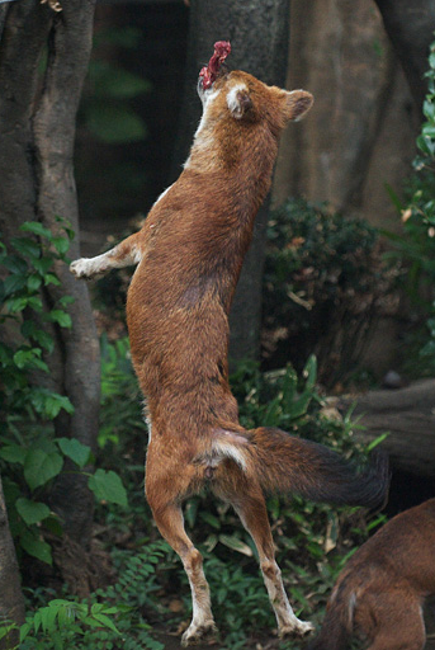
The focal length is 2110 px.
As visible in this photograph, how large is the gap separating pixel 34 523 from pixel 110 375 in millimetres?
4760

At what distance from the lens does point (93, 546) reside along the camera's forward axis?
472 inches

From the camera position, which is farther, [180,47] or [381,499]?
[180,47]

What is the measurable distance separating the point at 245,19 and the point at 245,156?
20.7 feet

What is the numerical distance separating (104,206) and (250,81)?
19234 millimetres

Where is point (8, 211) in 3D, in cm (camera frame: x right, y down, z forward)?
(-105, -57, 1058)

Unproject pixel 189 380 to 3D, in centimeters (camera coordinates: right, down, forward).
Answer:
(-8, 16, 607)

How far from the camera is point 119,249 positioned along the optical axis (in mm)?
6563

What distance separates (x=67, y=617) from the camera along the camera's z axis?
324 inches

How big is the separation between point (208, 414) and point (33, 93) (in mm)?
4619

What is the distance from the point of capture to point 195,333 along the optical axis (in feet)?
20.1

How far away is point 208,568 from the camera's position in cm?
1247

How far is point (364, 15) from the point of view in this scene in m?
20.5

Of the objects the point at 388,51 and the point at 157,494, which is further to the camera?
the point at 388,51

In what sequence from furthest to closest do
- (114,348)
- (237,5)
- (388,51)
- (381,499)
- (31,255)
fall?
1. (388,51)
2. (114,348)
3. (237,5)
4. (31,255)
5. (381,499)

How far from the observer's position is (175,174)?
13.8 metres

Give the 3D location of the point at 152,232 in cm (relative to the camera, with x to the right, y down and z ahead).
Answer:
(-20, -28, 638)

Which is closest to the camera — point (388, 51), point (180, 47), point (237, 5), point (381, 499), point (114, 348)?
point (381, 499)

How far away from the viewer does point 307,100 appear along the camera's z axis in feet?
21.7

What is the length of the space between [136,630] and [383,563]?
1.36 meters

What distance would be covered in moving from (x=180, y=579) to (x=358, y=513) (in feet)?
4.94

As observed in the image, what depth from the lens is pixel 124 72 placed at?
2495 centimetres
